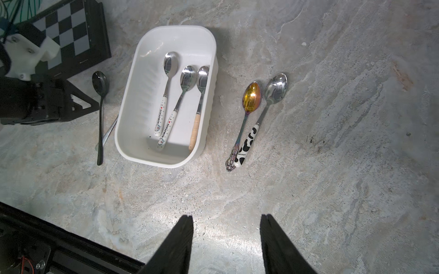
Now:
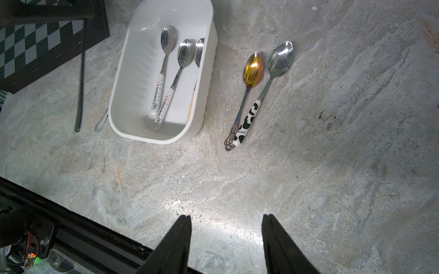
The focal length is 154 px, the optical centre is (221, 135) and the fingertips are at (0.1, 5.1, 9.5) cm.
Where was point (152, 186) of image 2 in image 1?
[155, 205]
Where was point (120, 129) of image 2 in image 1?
[124, 149]
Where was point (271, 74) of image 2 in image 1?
[268, 101]
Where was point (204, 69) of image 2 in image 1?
[209, 94]
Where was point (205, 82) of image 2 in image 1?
[208, 107]
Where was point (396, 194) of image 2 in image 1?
[376, 210]
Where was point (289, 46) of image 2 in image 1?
[284, 80]
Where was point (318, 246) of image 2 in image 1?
[312, 259]
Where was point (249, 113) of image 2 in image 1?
[248, 136]
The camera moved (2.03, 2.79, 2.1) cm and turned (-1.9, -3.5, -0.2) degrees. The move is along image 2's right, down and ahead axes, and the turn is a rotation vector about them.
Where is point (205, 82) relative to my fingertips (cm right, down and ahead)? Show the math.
Match in image 1: (208, 107)
Lens distortion: small, but non-square pixels can throw off triangulation
Depth by eye ≈ 25.3 cm
Right of the camera ≈ -2.6 cm
Down from the camera ≈ -8.1 cm
From the fingertips = (right, down, depth) − fingertips = (-2.6, -8.1, 25.3) − (0.1, 5.1, 9.5) = (-2.7, -13.2, 15.8) cm
If I closed now, would that point be between the fingertips? no
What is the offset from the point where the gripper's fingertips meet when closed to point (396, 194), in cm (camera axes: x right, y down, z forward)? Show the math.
Match in image 1: (376, 210)
Lens distortion: small, but non-square pixels can throw off triangulation
Depth by eye ≈ 20.3 cm
Right of the camera ≈ 23.2 cm
Down from the camera ≈ 7.3 cm
From the fingertips = (right, down, depth) − fingertips = (23.2, 7.3, 20.3) − (0.1, 5.1, 9.5) = (23.1, 2.2, 10.8) cm
If I closed now, would that point be between the fingertips? no
